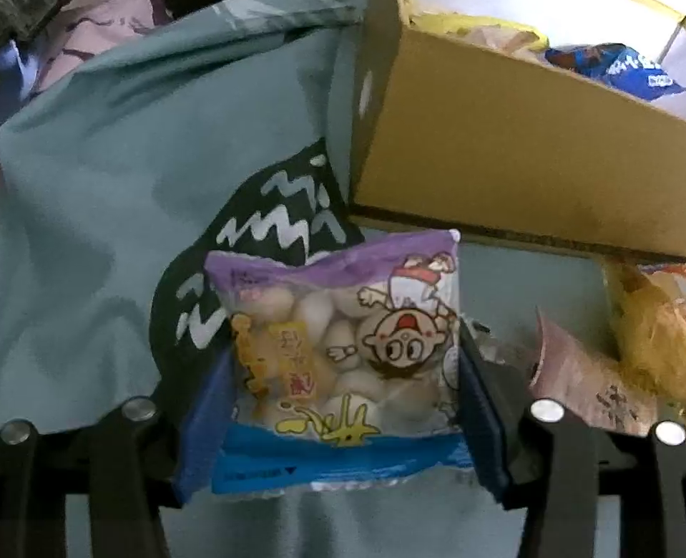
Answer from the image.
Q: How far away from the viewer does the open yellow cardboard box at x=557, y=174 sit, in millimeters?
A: 190 millimeters
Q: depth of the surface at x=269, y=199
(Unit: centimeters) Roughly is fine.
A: 21 centimeters
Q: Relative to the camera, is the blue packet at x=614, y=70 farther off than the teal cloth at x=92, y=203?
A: Yes
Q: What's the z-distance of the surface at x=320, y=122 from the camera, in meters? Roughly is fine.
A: 0.25 meters
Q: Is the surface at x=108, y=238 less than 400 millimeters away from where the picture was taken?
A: Yes
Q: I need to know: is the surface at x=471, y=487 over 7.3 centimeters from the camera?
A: Yes
